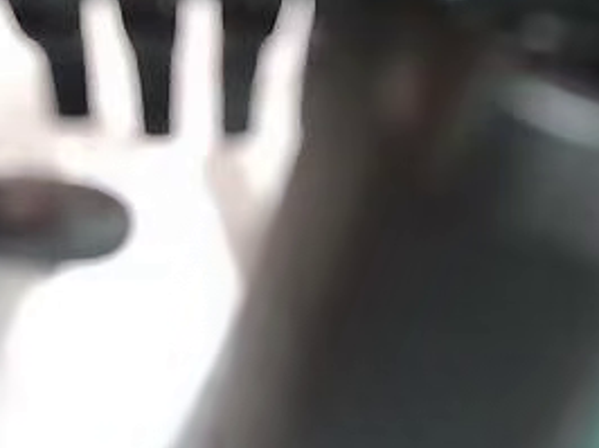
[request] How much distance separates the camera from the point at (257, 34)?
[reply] Estimated at 0.137 m.
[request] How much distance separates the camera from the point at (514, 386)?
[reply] Estimated at 0.064 m.
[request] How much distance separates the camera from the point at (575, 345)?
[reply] Estimated at 0.062 m.
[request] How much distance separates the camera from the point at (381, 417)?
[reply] Estimated at 0.068 m.
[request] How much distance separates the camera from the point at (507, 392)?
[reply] Estimated at 0.064 m.
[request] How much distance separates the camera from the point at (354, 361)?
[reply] Estimated at 0.065 m.
